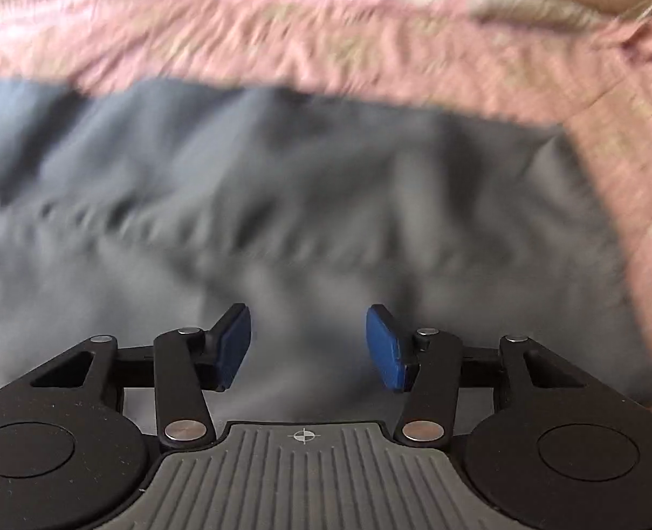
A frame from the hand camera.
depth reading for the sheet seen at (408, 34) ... 35.3 cm
